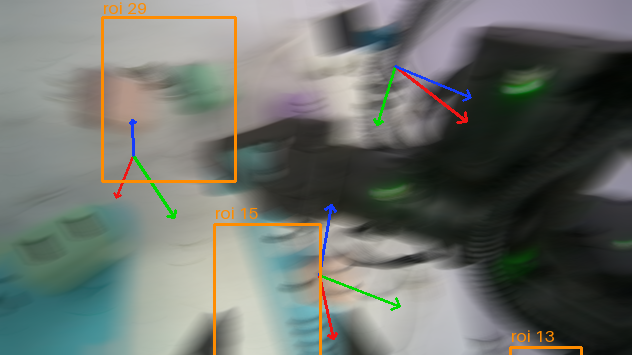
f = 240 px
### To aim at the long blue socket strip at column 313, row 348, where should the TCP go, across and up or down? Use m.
right 0.029 metres and down 0.155 metres

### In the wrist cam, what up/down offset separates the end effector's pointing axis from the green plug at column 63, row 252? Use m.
up 0.008 metres

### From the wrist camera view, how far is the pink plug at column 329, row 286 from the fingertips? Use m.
approx. 0.133 metres

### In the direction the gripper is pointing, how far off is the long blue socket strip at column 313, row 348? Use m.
approx. 0.087 metres

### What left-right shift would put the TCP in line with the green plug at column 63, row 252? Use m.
left 0.109 metres

